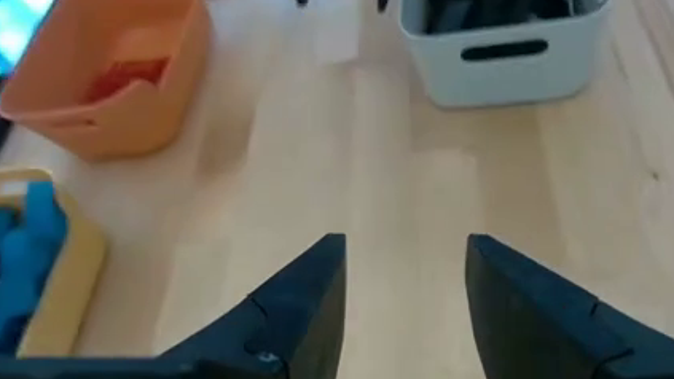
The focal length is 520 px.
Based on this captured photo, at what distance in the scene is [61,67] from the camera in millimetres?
514

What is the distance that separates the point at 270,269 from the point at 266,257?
0.035ft

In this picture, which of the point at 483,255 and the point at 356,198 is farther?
the point at 356,198

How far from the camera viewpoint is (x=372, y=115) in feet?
1.384

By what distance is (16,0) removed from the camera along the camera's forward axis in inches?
113.30

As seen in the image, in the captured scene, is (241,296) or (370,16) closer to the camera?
(241,296)

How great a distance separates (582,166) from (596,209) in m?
0.034

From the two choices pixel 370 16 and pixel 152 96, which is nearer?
pixel 152 96

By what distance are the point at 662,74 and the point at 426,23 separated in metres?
0.183

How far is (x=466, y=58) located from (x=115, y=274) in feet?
1.022

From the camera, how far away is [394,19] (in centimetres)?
47.6

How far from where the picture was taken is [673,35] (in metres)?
0.374

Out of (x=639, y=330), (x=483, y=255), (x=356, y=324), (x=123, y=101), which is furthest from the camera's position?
(x=123, y=101)

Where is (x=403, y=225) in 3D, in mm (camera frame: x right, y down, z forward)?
(47, 25, 358)

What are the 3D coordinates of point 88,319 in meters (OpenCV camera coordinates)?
(-0.185, 0.096, 0.397)

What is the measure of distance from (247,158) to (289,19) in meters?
0.172

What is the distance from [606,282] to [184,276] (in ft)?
0.945

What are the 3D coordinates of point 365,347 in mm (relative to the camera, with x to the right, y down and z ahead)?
(18, 97, 322)

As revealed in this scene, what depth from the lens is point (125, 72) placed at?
0.543 m

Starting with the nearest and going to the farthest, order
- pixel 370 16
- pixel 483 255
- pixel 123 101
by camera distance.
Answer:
pixel 483 255 → pixel 123 101 → pixel 370 16

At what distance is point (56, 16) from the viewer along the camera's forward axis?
516 millimetres

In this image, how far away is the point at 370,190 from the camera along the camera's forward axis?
382 mm

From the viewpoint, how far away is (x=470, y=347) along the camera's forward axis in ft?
0.995
